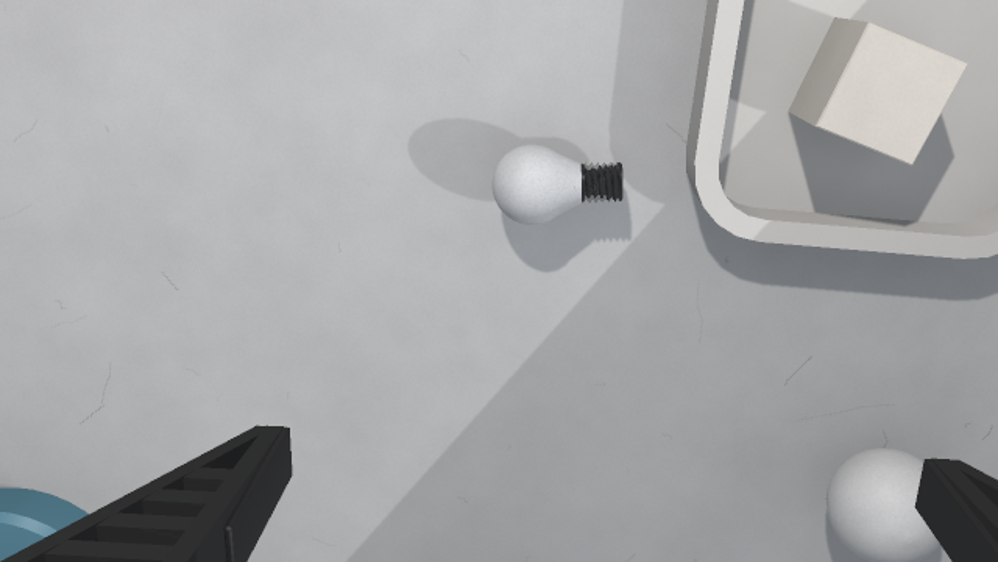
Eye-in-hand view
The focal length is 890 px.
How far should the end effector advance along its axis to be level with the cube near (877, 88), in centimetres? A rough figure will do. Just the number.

16

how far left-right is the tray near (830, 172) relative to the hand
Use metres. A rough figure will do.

right by 0.09

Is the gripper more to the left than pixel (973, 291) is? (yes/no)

Yes

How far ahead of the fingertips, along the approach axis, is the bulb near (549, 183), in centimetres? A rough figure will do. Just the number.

17

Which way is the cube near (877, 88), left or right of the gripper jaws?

right

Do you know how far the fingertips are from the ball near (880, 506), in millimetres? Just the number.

227

